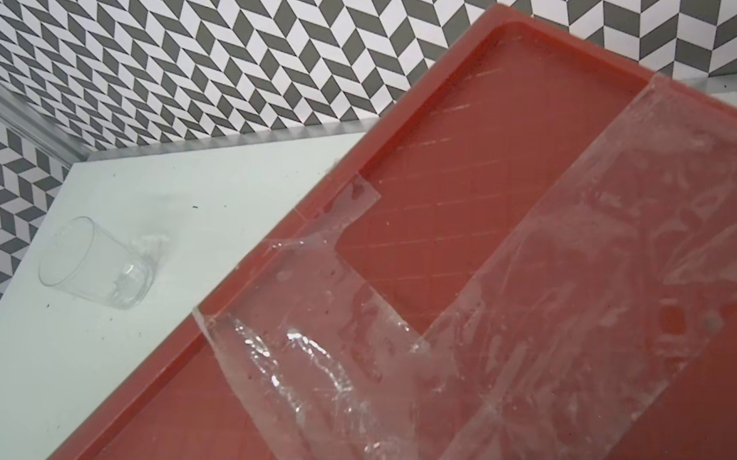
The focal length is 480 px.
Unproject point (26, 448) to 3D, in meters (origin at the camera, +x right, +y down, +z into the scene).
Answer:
(-0.388, 0.232, 0.520)

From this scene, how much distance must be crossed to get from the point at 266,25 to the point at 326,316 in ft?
1.40

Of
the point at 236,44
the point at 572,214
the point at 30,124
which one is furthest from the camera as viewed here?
the point at 30,124

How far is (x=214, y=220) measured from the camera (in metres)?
0.59

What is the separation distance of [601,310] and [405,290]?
46mm

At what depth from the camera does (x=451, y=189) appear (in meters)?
0.14

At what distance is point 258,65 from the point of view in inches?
21.09

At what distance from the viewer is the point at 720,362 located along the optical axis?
0.09 meters

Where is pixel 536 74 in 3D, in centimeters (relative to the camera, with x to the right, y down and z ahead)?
(5.3, -4.5, 15.8)

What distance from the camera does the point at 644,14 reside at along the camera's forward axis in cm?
37.3

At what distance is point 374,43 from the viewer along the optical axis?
0.46 metres

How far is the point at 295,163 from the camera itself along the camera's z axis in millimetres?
577

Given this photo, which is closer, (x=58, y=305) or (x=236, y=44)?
(x=236, y=44)

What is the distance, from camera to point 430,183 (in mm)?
145

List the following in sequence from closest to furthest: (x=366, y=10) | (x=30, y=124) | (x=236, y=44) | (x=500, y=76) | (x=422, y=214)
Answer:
(x=422, y=214) → (x=500, y=76) → (x=366, y=10) → (x=236, y=44) → (x=30, y=124)

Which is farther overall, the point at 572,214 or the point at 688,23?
the point at 688,23

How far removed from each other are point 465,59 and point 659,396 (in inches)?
4.43

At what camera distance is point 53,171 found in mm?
827

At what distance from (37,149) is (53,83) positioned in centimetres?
19.1

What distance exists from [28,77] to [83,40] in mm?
155

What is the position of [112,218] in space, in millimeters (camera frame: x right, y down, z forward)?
(-364, -13, 684)

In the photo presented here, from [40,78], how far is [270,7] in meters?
0.40

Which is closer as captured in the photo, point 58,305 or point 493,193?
point 493,193
